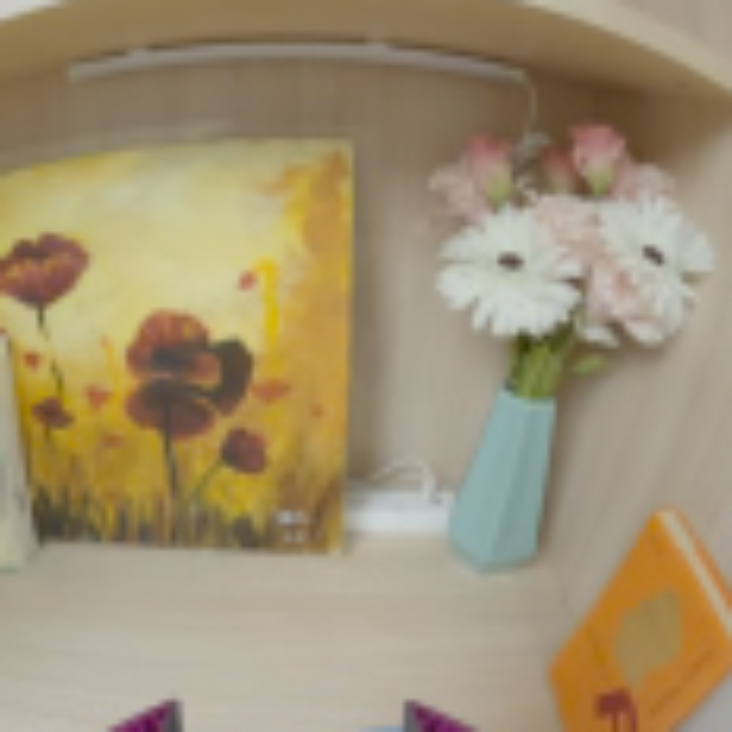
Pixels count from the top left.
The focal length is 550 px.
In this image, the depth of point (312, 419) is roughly 50 cm.
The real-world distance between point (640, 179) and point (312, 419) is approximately 36 cm.
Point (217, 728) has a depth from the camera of 35 cm.
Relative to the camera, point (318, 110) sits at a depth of 48 cm.
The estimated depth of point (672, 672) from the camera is 28 cm.
